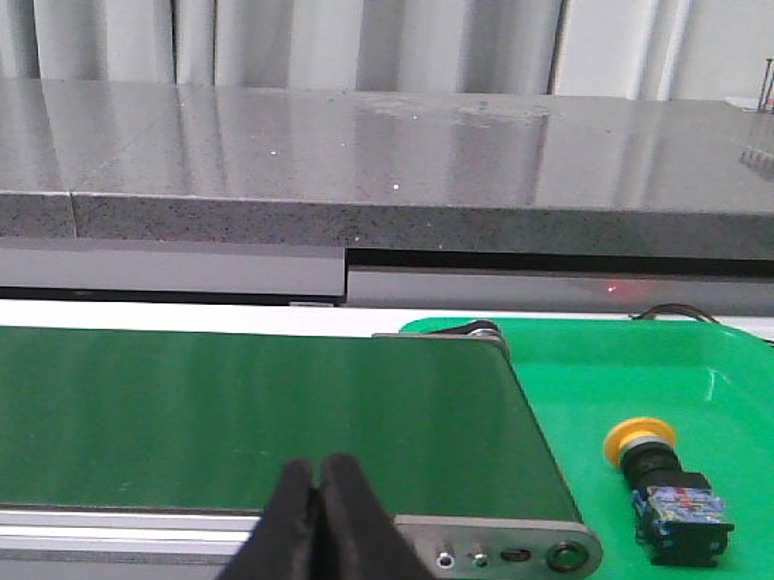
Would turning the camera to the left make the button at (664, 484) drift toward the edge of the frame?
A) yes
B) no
A)
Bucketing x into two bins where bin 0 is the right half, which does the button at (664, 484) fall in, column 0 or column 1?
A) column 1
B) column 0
B)
